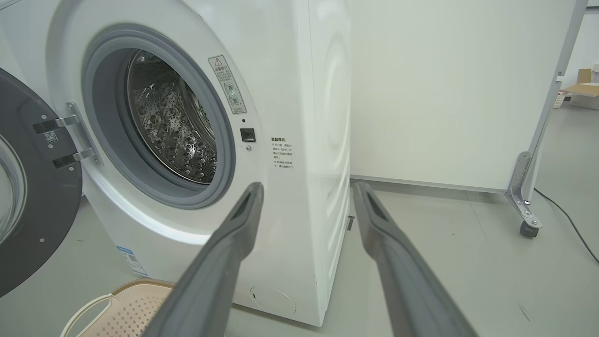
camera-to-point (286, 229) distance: 15 inches
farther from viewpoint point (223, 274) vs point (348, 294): point (348, 294)
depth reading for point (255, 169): 14 inches
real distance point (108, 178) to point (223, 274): 24 inches
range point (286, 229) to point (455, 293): 19 inches
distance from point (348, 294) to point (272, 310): 8 inches
